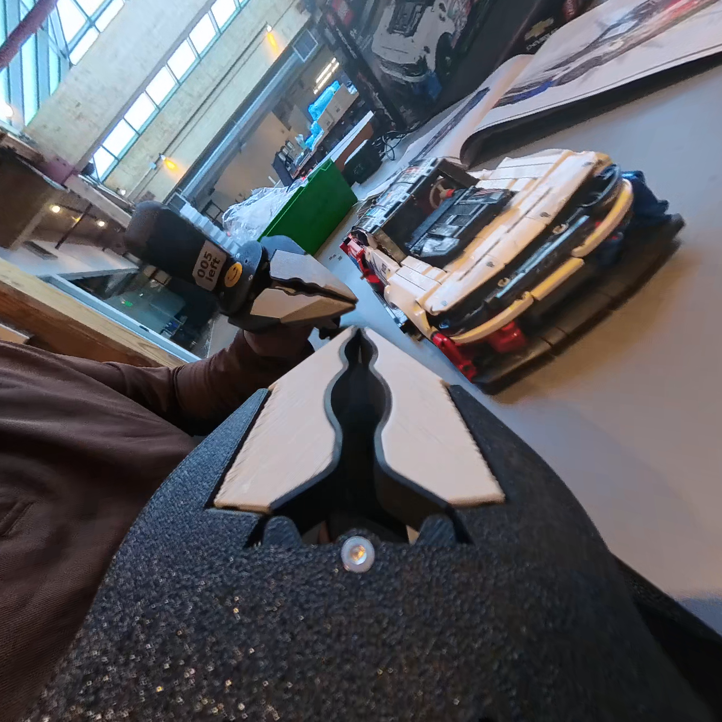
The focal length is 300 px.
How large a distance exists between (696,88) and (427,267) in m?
0.200

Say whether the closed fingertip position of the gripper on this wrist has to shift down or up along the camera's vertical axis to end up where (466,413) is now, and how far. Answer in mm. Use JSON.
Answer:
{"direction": "down", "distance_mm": 29}

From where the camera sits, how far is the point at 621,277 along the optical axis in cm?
14.0

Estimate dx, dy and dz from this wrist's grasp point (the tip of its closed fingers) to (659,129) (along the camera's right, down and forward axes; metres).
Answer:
(0.188, -0.132, 0.038)

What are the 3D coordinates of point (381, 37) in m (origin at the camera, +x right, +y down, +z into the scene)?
(0.039, -0.603, 0.565)

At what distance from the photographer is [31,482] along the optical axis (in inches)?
8.55

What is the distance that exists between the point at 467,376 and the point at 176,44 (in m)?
6.484

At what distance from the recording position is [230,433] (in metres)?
0.080

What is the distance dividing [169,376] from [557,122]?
0.542 m

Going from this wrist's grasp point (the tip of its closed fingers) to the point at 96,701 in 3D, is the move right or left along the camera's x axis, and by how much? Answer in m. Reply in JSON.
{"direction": "left", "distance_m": 0.032}

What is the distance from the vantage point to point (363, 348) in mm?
127

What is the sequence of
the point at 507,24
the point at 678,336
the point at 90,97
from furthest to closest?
the point at 90,97 → the point at 507,24 → the point at 678,336

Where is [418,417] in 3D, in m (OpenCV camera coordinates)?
(0.016, 0.016, 0.086)

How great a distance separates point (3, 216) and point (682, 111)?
6.302 metres

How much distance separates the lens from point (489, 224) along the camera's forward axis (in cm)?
16.9

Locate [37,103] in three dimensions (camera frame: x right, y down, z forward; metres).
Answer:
(-4.766, -3.781, 4.457)

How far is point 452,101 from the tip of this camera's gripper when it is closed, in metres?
0.663

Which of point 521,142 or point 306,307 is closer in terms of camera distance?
point 306,307

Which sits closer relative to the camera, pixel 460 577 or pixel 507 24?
pixel 460 577

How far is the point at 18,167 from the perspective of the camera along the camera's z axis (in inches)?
150.13

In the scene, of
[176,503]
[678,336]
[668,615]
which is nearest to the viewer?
[176,503]

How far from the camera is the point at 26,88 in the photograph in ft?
14.077

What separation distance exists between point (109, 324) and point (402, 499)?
43.97 inches

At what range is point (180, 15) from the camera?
4.108 m

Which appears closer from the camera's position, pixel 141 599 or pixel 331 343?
pixel 141 599

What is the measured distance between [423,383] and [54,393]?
1.155 feet

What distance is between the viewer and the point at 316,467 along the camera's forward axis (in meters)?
0.071
